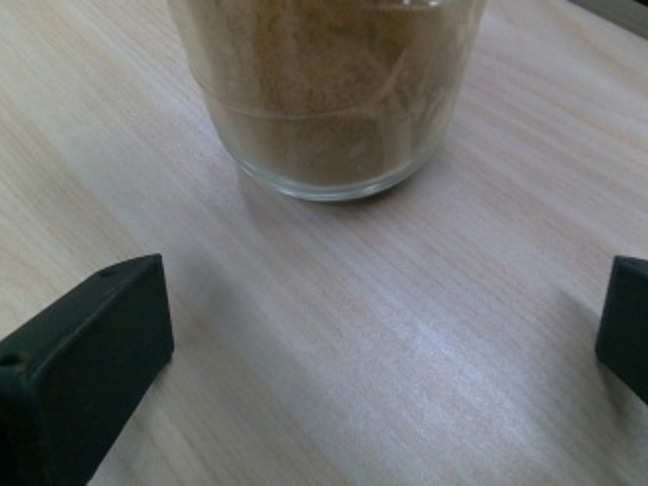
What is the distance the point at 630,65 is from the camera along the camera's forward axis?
0.402 ft

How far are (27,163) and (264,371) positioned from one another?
0.267 ft

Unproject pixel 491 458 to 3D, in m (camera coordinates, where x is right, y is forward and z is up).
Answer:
(0.031, 0.079, -0.040)

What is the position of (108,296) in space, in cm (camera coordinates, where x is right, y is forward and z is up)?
(-3.1, 6.4, -0.8)

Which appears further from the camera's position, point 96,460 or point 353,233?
point 353,233

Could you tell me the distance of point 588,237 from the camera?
3.87 inches

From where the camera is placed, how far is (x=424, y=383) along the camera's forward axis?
0.280 feet

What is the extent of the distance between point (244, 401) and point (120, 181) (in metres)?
0.06

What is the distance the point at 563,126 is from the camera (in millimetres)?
113

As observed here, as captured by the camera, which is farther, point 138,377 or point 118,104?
point 118,104

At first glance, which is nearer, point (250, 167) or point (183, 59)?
point (250, 167)

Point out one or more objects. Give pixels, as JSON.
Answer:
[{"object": "brown jar", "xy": [329, 92]}]

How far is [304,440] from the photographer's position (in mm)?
82

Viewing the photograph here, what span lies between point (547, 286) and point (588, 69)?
0.07 metres

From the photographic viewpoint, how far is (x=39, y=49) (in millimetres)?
132

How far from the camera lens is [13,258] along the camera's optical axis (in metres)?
0.10

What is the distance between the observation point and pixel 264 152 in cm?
8.7

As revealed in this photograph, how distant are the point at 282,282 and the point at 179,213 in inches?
1.20
